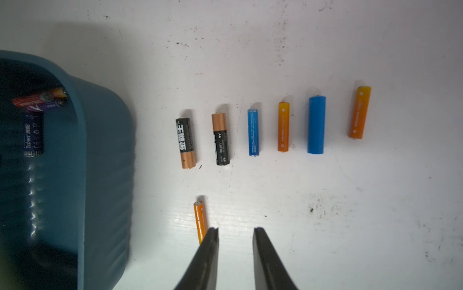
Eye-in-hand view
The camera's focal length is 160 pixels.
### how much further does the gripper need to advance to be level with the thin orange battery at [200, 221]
59 mm.

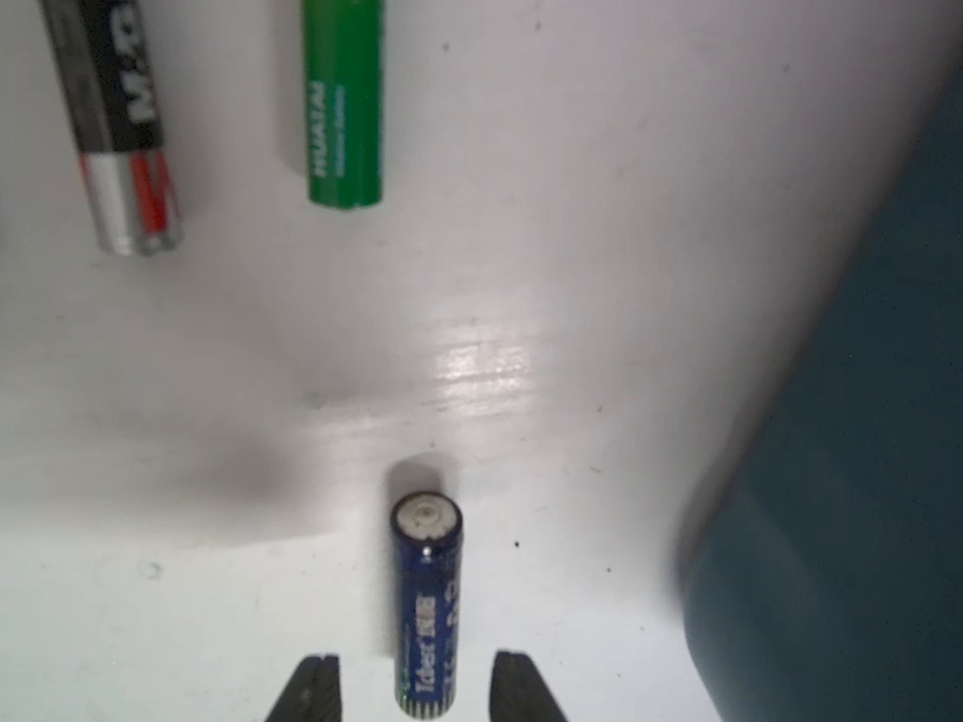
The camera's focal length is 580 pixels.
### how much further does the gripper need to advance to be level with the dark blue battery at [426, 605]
14 mm.

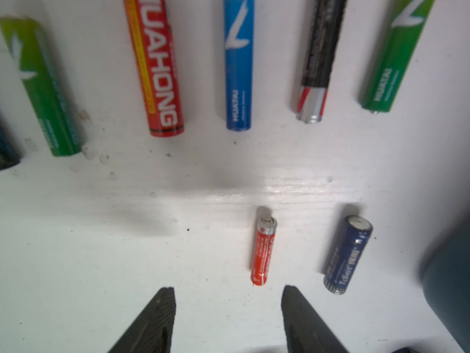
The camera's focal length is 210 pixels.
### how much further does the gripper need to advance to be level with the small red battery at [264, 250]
21 mm.

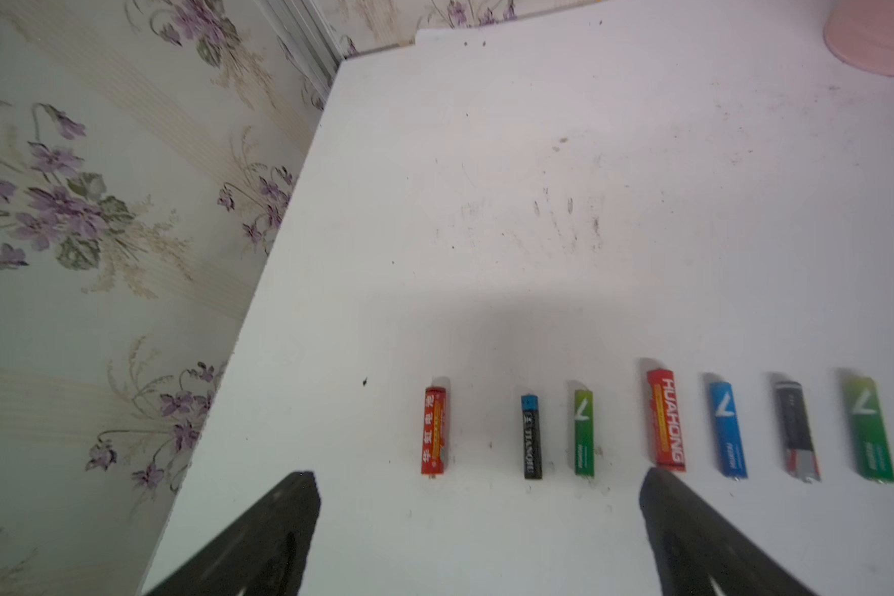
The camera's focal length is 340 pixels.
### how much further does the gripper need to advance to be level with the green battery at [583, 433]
72 mm.

